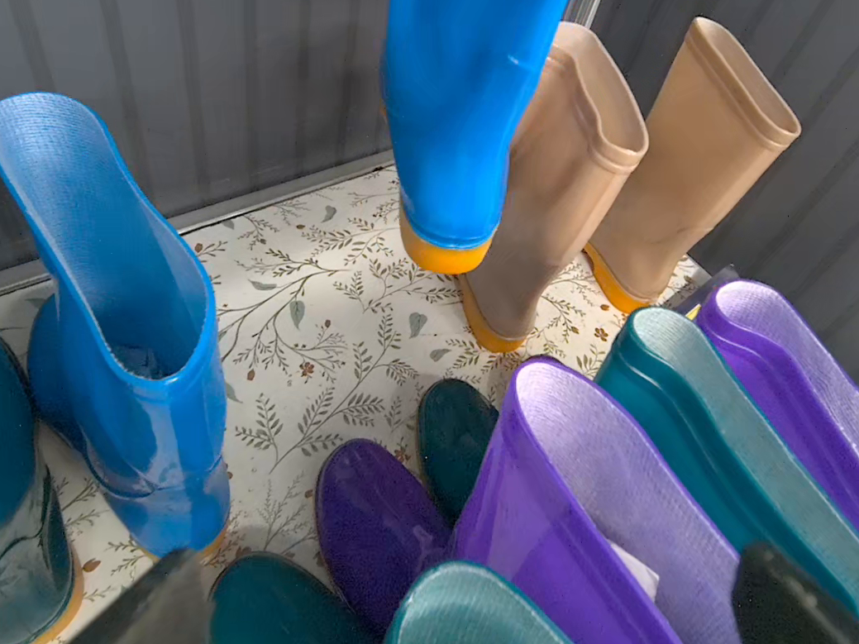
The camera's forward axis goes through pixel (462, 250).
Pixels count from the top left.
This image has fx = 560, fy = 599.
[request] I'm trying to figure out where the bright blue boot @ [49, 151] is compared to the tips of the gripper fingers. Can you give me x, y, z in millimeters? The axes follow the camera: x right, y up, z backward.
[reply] [-201, 97, -172]
